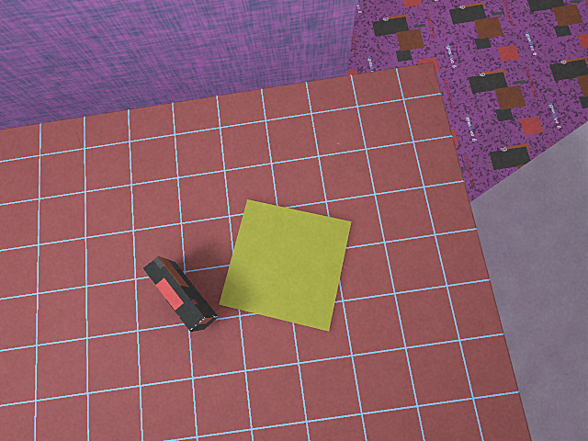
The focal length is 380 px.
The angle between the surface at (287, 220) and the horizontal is 0°.
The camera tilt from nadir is 14°.
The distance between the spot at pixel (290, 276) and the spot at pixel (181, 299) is 95 mm.
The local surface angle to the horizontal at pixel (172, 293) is 0°.
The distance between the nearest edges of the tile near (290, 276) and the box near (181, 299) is 7 mm.
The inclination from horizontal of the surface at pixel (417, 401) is 0°.
